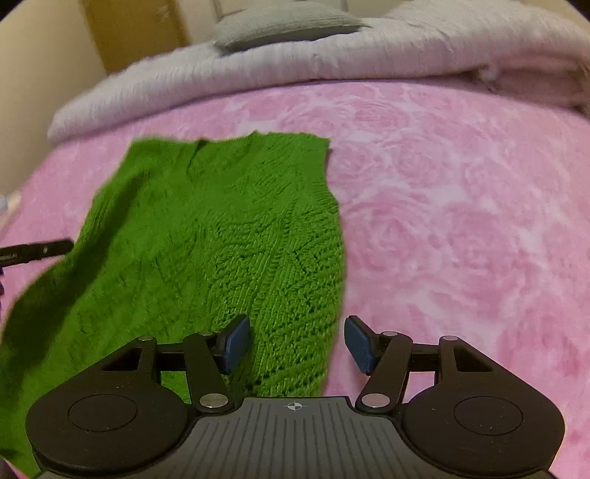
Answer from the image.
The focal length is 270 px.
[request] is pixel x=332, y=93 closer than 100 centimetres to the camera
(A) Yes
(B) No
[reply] (A)
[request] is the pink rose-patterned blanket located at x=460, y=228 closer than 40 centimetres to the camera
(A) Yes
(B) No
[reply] (A)
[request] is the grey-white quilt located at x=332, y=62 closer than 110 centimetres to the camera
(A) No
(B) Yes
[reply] (B)
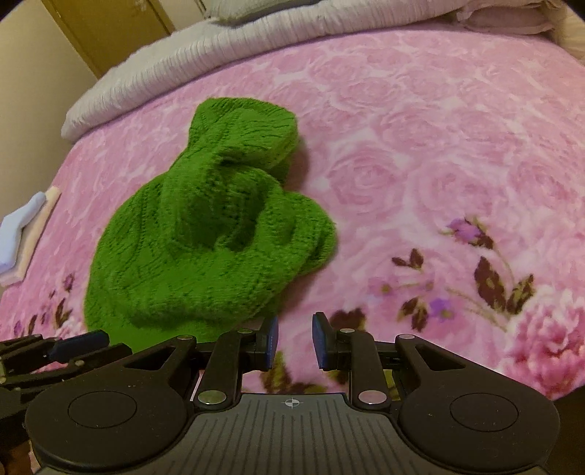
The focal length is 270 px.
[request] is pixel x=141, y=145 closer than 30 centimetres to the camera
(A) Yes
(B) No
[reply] (B)
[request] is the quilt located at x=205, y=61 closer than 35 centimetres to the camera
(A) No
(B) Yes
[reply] (A)
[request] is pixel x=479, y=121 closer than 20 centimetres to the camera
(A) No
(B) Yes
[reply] (A)
